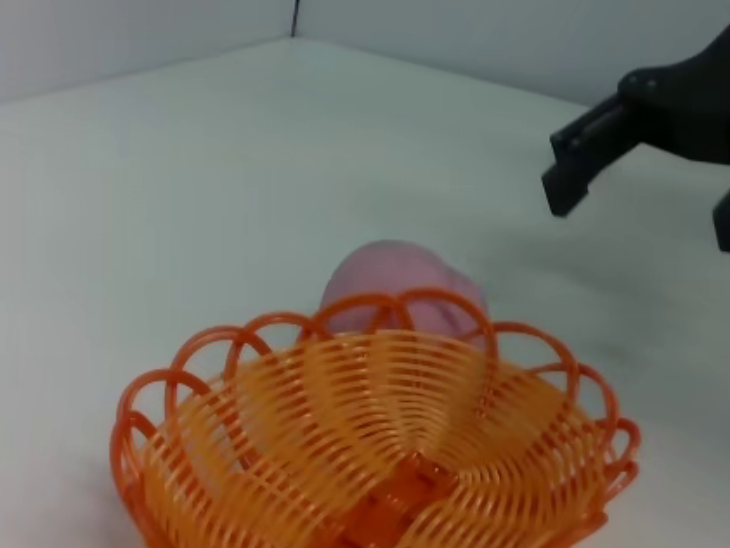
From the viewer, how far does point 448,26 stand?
37.37 inches

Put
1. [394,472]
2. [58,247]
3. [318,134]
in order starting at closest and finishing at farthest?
[394,472] < [58,247] < [318,134]

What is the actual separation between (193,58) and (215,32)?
3.8 cm

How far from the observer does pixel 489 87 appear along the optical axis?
0.940 metres

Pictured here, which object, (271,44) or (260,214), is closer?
(260,214)

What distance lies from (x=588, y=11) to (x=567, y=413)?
1.980 ft

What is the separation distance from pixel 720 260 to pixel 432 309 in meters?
0.293

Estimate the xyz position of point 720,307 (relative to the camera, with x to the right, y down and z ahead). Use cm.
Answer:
(19.0, 1.8, 57.9)

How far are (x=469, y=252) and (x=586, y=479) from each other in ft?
0.829

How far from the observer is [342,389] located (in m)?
0.382

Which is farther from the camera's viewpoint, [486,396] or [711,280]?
[711,280]

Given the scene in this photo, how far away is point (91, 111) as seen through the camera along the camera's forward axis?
0.707 meters

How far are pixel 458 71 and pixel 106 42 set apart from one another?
0.340 m

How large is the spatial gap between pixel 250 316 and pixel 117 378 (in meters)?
0.081

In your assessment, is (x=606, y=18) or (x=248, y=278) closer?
(x=248, y=278)

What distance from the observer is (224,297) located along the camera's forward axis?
491mm

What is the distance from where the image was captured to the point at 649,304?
1.859 ft

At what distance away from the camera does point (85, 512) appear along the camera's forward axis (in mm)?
345

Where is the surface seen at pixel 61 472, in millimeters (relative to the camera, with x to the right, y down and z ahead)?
(-104, 68, 360)

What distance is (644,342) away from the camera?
0.525 metres

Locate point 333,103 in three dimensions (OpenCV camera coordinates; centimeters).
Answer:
(-2.4, -13.3, 81.6)

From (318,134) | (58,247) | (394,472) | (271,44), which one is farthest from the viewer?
(271,44)

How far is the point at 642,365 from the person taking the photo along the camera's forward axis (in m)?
0.503
